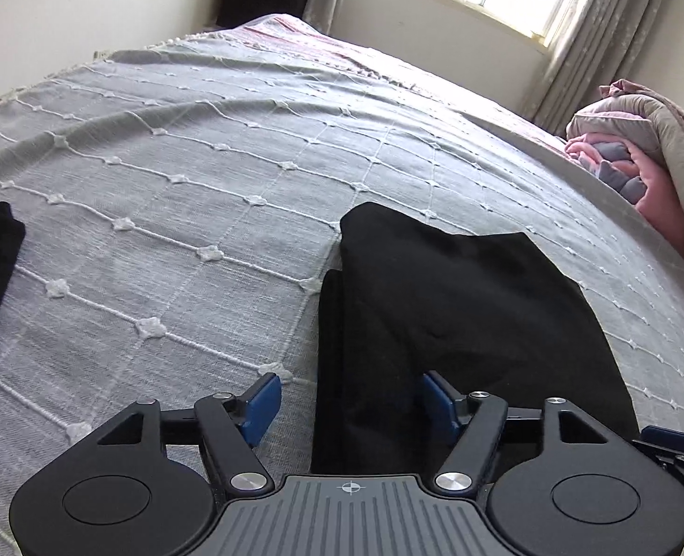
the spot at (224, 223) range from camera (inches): 9.2
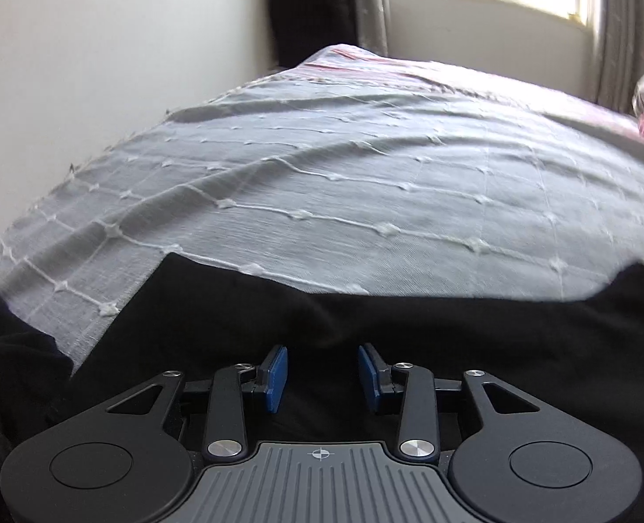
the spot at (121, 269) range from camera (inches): 8.6
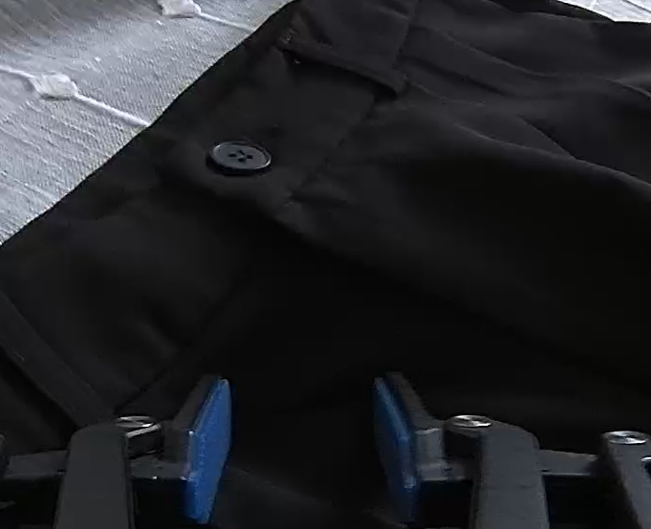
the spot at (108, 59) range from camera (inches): 9.6
